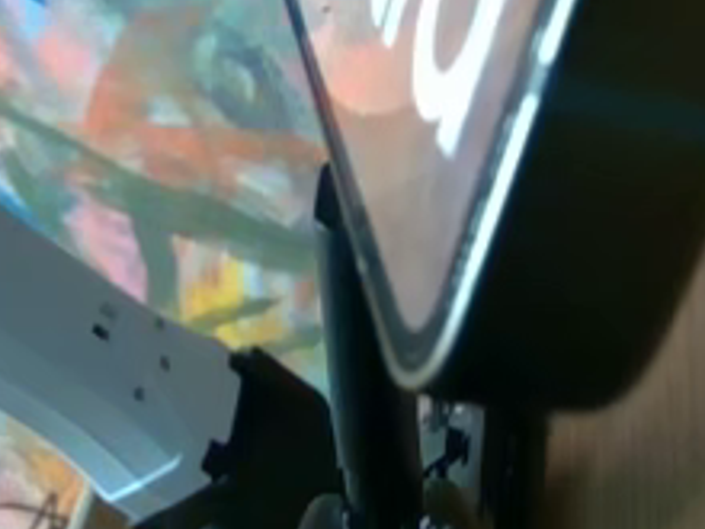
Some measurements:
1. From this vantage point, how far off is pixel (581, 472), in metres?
0.472 m
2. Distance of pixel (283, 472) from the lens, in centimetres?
42.1 cm
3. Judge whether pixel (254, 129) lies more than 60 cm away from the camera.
yes
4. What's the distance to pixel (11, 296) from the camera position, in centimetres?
36.6 cm
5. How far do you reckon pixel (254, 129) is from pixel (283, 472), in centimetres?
68.5 cm
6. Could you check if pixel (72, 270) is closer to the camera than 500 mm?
yes
